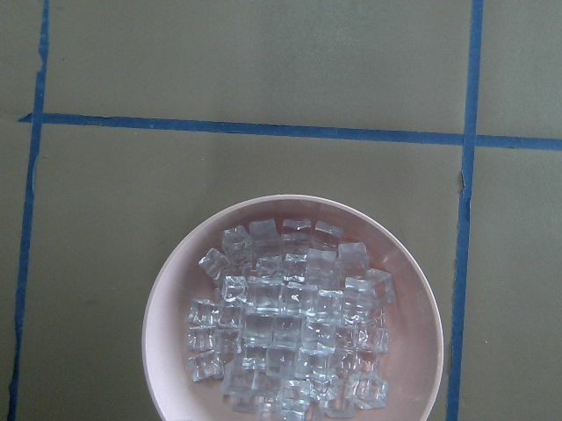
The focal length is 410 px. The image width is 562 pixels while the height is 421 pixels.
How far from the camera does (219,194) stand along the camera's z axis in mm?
379

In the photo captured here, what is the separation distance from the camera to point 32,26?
39.7 centimetres

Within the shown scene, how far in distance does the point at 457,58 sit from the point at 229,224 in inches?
9.99

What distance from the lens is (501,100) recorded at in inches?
14.23

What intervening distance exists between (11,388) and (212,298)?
23.0 cm

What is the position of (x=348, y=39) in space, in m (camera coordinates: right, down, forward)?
(0.061, -0.156, 0.373)

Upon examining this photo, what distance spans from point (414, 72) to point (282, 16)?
132 millimetres

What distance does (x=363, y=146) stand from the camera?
37.0 centimetres

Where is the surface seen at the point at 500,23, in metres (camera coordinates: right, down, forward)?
(0.196, -0.167, 0.364)

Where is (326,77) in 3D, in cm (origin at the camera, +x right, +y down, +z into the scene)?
(4.1, -12.1, 37.4)

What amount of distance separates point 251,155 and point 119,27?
0.179 metres

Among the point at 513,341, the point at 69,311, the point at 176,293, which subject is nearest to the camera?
the point at 176,293

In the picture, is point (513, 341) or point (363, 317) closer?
point (363, 317)

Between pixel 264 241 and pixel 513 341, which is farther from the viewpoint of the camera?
pixel 513 341

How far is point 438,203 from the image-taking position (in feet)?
1.192

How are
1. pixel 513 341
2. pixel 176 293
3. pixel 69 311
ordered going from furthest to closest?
1. pixel 69 311
2. pixel 513 341
3. pixel 176 293

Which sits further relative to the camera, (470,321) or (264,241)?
(470,321)

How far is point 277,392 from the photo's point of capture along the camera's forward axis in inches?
12.59

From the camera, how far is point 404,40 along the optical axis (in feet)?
1.212

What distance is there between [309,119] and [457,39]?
0.151 meters

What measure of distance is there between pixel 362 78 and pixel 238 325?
0.799 feet

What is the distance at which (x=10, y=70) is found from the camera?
0.397 m

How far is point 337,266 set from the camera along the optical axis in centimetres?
32.1
